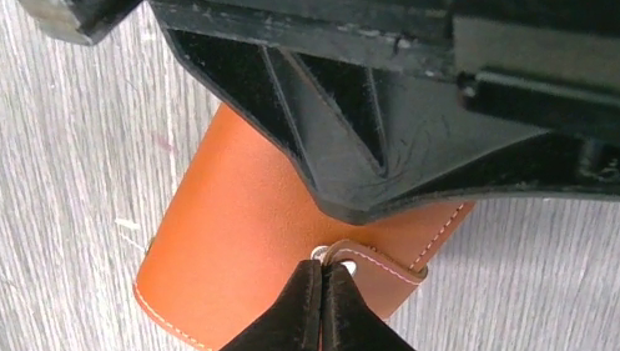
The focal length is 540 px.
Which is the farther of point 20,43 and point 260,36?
point 20,43

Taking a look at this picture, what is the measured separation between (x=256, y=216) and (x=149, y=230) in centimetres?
5.9

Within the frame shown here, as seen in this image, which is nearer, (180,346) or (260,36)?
(260,36)

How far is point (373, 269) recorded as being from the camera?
0.149 metres

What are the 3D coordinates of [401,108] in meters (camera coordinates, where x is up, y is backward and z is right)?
(0.011, -0.091, 0.015)

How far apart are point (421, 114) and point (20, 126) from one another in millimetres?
150

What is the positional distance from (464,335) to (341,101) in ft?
0.441

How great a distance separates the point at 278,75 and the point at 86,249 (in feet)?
0.435

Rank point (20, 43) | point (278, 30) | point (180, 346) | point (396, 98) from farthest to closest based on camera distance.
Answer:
point (180, 346) > point (20, 43) > point (396, 98) > point (278, 30)

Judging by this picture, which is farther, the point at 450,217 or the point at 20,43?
the point at 20,43

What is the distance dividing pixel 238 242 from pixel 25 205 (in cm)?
9.1

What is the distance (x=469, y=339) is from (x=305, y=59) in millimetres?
149

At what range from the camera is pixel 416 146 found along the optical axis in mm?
98

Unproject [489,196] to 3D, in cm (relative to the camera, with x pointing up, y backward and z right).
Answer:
(-0.3, -8.6, 2.9)

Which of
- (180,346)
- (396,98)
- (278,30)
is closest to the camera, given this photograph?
(278,30)

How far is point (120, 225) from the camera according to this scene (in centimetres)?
19.4

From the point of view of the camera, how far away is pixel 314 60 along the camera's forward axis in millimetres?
77

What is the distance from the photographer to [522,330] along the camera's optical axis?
0.606 ft

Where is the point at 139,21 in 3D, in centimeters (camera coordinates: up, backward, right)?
(4.5, -16.5, -5.0)

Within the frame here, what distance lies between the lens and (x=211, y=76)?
0.091m

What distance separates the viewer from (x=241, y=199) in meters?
0.153

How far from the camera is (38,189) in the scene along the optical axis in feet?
0.634

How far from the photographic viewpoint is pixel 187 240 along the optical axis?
16.1 centimetres
